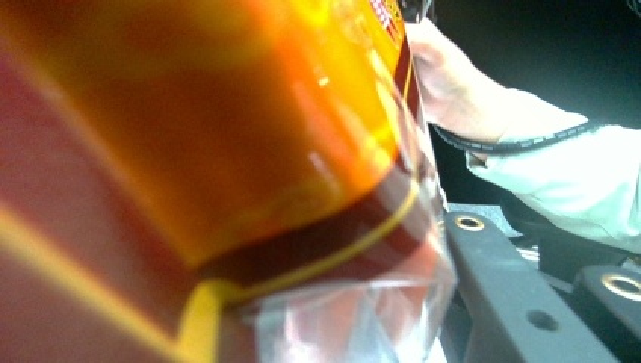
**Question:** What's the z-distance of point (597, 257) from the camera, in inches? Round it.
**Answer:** roughly 15 in

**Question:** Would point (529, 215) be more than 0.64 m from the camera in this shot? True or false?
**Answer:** false

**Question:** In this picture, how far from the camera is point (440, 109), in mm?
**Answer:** roughly 322 mm

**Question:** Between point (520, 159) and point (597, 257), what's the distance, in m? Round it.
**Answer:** roughly 0.17 m

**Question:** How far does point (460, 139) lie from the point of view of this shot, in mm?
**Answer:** roughly 344 mm

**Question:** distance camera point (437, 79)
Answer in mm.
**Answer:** roughly 293 mm

